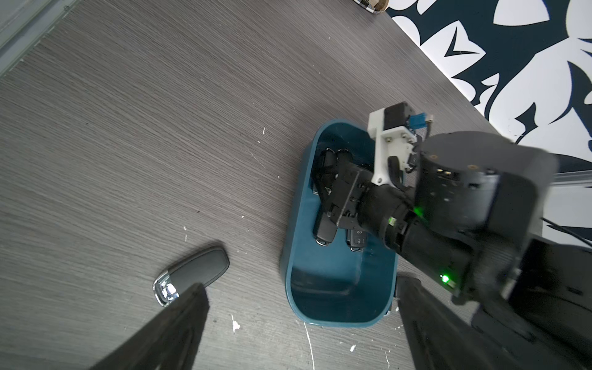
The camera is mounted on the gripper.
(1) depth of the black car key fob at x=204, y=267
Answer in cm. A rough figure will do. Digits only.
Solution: 24
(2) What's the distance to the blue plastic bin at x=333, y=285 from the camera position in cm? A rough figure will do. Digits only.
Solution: 32
